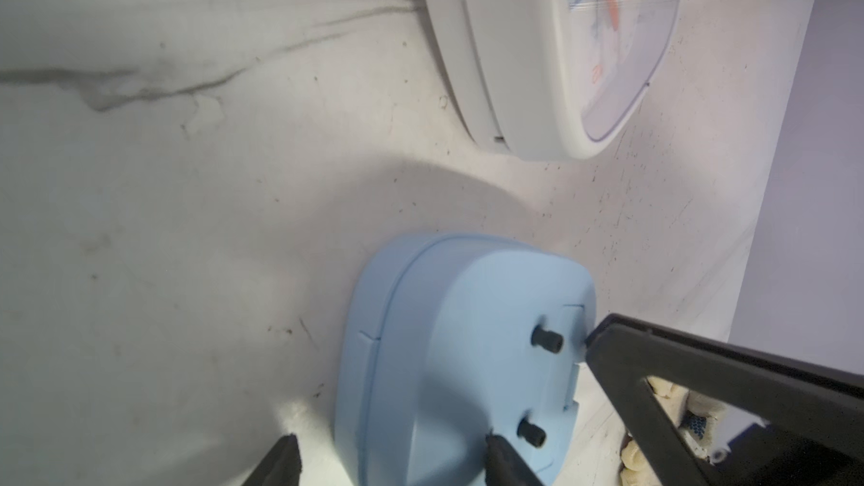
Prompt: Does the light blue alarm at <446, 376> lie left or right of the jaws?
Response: right

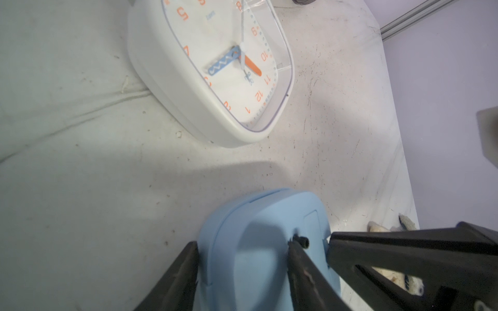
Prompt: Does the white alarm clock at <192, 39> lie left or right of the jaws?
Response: left

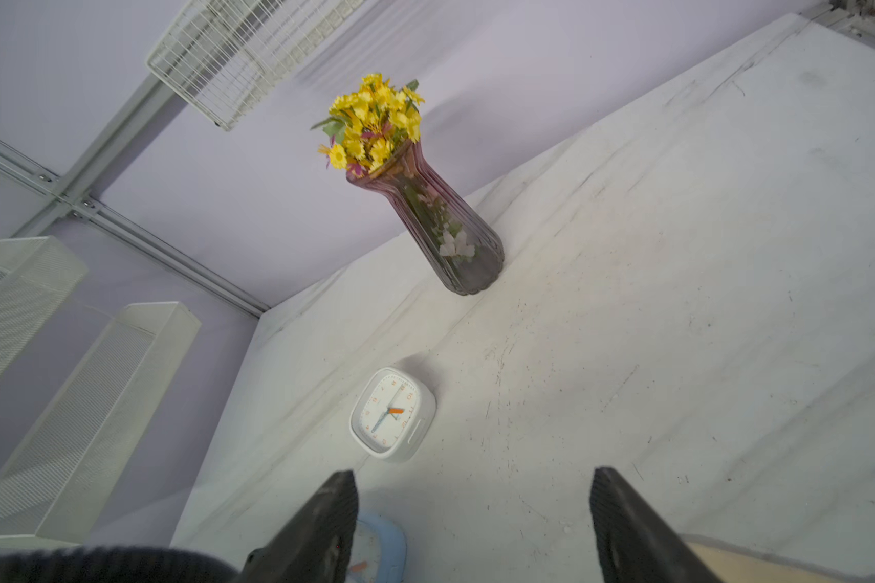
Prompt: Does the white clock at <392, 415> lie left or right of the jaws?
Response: left

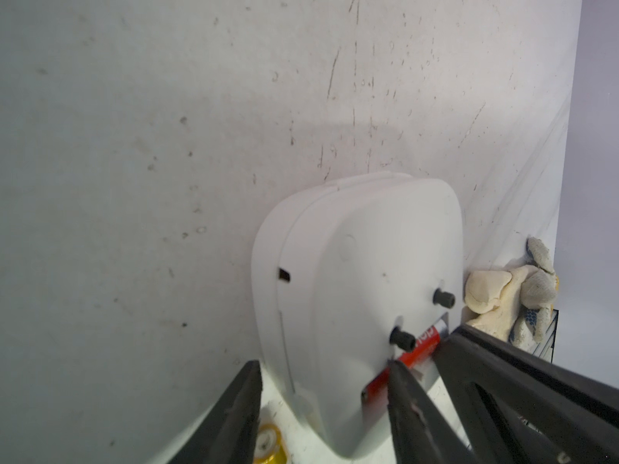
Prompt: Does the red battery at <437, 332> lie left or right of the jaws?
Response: right

